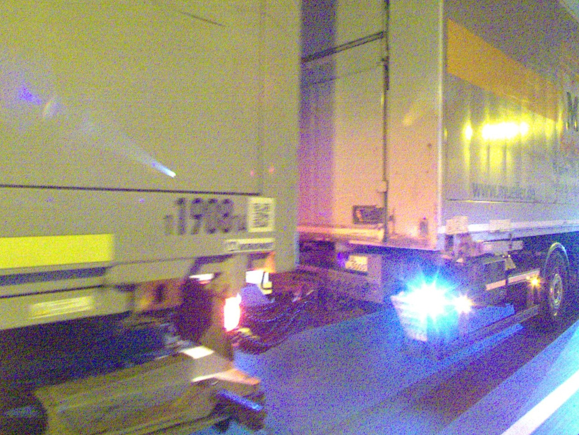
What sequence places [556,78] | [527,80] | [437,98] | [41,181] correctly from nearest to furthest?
1. [41,181]
2. [437,98]
3. [527,80]
4. [556,78]

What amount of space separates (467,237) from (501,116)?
4.16 ft

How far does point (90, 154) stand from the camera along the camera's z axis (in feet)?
4.59

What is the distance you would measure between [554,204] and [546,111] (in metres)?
1.01

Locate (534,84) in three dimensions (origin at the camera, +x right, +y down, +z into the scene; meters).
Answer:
(2.52, -1.33, 4.85)

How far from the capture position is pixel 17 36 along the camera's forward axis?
121cm

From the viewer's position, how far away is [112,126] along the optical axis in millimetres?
1478

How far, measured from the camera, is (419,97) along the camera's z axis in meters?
3.51

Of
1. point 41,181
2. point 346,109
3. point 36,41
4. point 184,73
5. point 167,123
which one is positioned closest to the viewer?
point 36,41

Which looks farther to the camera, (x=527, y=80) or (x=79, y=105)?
(x=527, y=80)

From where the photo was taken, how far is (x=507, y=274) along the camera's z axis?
5448 millimetres

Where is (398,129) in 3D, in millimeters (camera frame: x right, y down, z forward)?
(858, -676, 3630)

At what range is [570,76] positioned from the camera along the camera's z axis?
578 cm

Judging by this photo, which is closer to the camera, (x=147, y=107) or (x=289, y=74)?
(x=147, y=107)

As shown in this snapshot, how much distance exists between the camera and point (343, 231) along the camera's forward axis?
403 cm

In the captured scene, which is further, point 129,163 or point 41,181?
point 129,163

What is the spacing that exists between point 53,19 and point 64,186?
55 cm

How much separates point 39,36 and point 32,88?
0.27m

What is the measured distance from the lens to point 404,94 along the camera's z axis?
359 centimetres

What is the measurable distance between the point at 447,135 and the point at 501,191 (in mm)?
1168

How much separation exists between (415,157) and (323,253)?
4.10 ft

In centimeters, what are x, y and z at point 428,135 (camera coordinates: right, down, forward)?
(104, -60, 346)

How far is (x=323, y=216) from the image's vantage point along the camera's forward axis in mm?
4162
